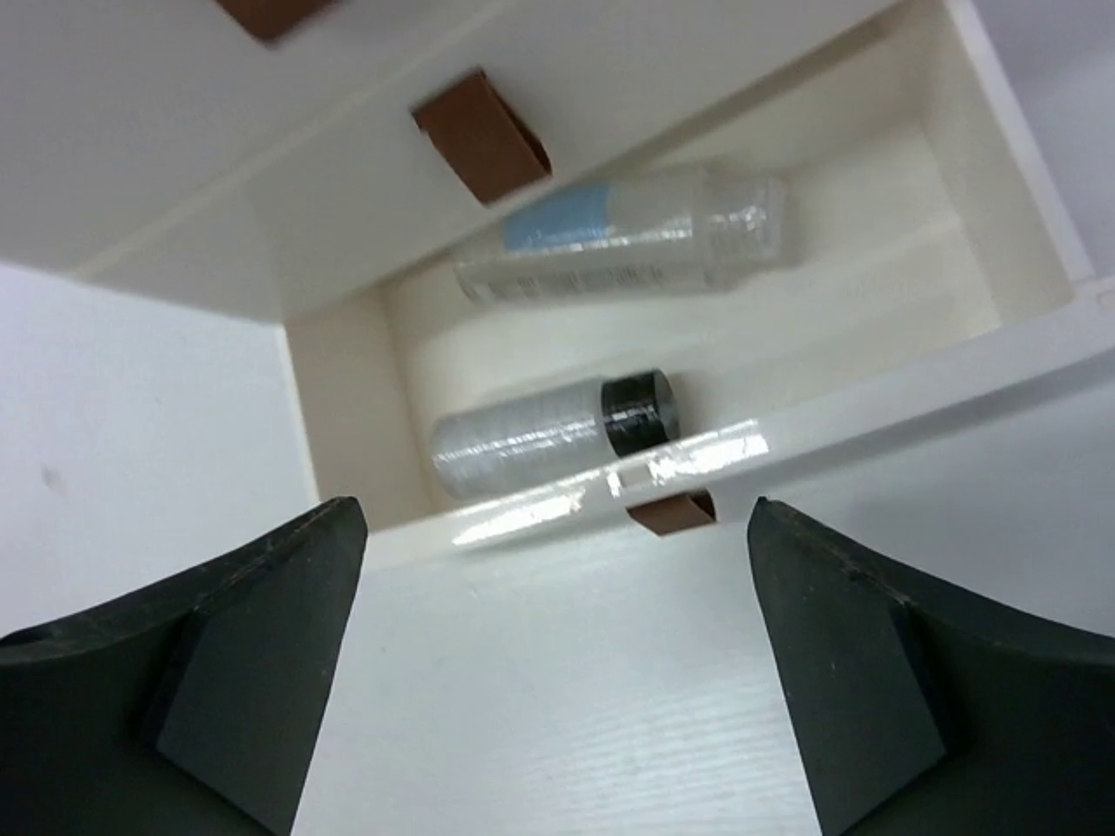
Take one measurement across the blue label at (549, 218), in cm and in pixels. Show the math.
Real span ≈ 3.9 cm
Endpoints: (504, 225), (606, 211)
Span in pixels = √((606 - 504)² + (225 - 211)²) = 103 px
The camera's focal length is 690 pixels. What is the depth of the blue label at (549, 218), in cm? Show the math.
Depth = focal length · real span / span in pixels = 690 · 3.9 / 103 = 26.1 cm
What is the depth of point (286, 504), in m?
0.34
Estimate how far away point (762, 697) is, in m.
0.24
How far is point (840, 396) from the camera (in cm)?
17.3
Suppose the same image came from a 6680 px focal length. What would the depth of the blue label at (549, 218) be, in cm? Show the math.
Depth = focal length · real span / span in pixels = 6680 · 3.9 / 103 = 252.9 cm
